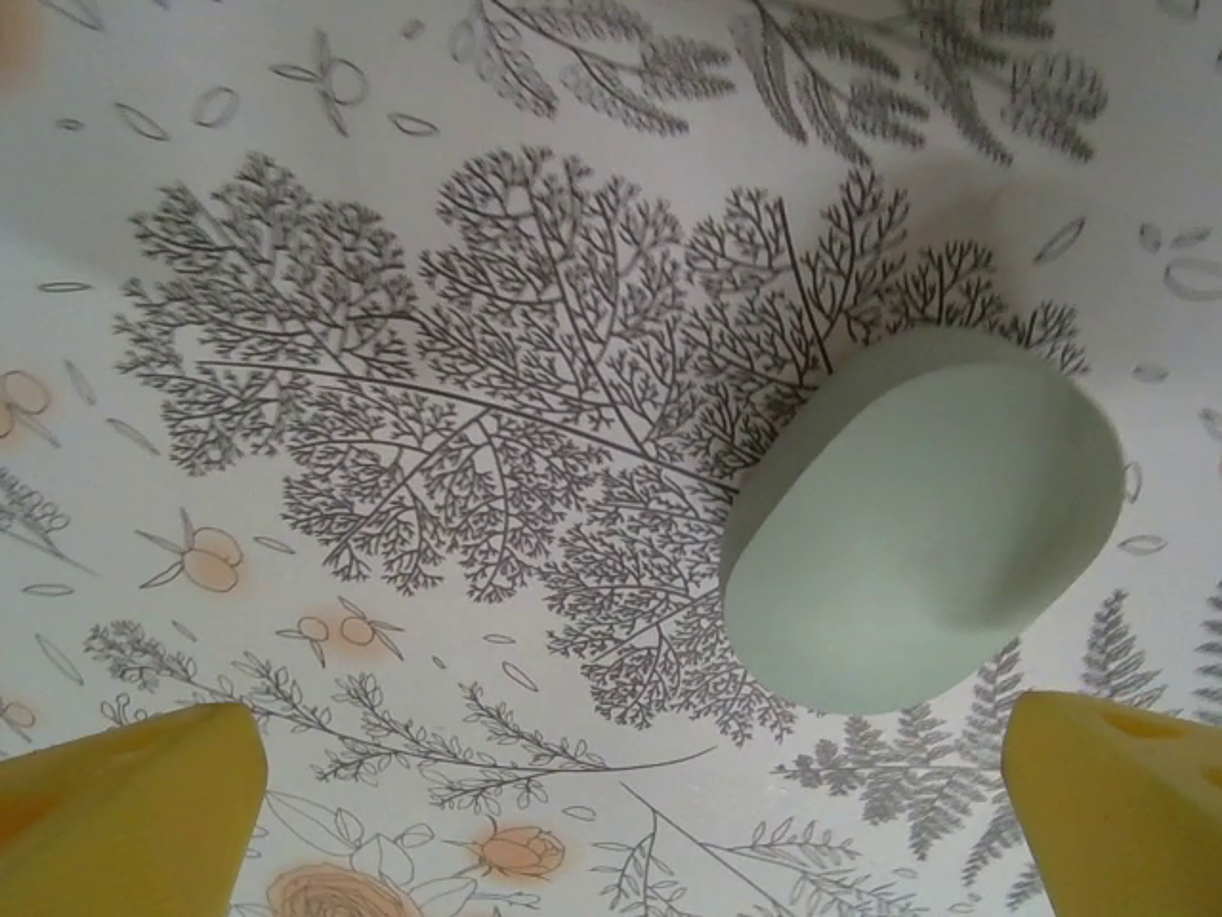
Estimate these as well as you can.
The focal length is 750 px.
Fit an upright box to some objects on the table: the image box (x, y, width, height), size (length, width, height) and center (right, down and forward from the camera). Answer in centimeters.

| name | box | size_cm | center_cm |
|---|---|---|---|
| pale green oval object | [722, 329, 401, 385] | [5.7, 3.9, 2.5] | [4.1, 0.8, 11.0] |

